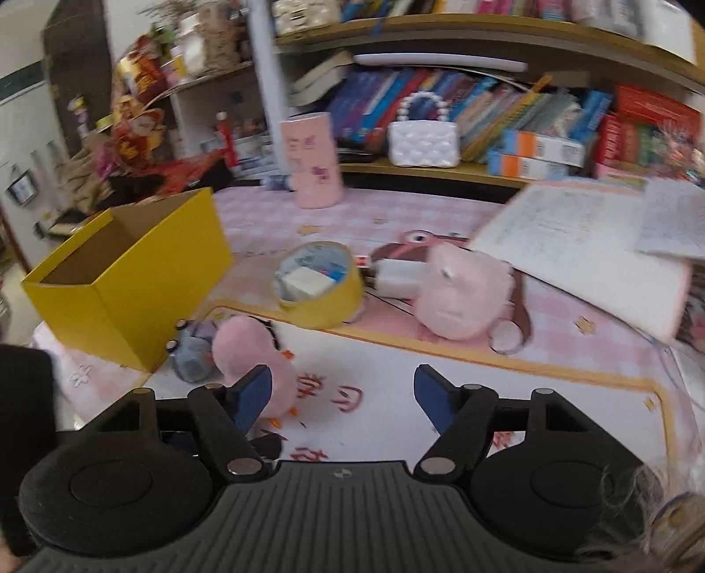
1. Relative to the camera, is pixel column 596, row 184 farther off than pixel column 315, row 160? Write 1 for yes and 0 for no.
0
2. Which has more distance from the camera: pixel column 98, row 317 or pixel column 113, row 171?
Pixel column 113, row 171.
3. In this photo, does pixel column 285, row 61 lie less than 1000mm from the point the shot was taken from? Write 1 for yes and 0 for no.
1
4. I want to know how far pixel column 340, row 292 is from the camera. Use millimeters.
304mm.
5. How distant is pixel column 285, row 61 from pixel column 340, row 292 (millimeters)?
560mm.
6. Estimate the true distance between pixel column 596, row 184 and pixel column 315, row 160. Use millimeters.
455mm.
